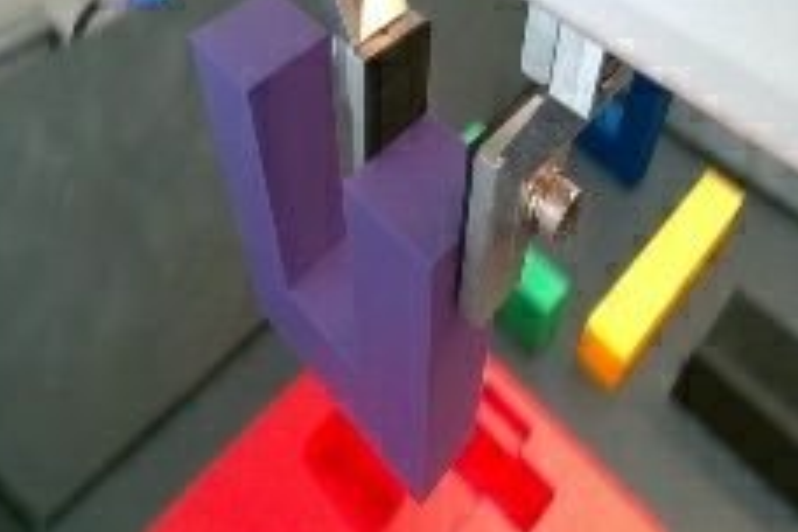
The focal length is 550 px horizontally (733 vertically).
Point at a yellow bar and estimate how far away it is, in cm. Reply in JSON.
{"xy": [628, 316], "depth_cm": 43.5}
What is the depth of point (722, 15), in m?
0.062
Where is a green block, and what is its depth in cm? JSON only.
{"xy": [533, 309], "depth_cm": 43.8}
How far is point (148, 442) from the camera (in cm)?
42.4
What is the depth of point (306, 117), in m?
0.183
